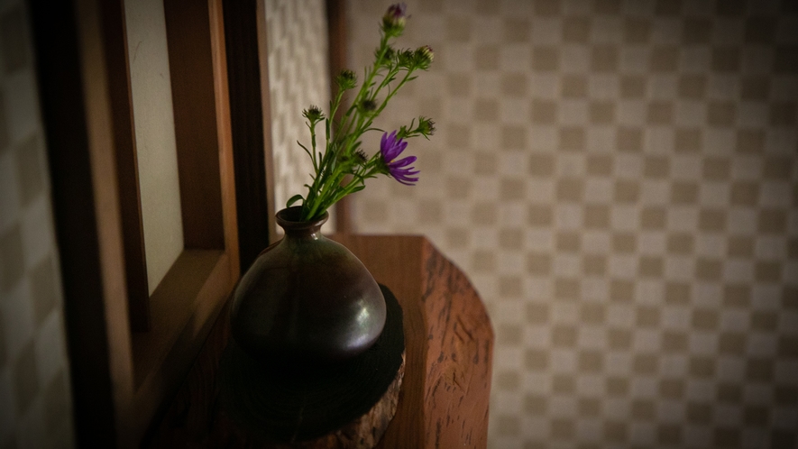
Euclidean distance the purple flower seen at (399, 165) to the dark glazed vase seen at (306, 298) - 10.5 cm
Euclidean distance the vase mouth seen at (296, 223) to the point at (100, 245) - 15.5 cm
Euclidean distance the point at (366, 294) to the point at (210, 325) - 16.4 cm
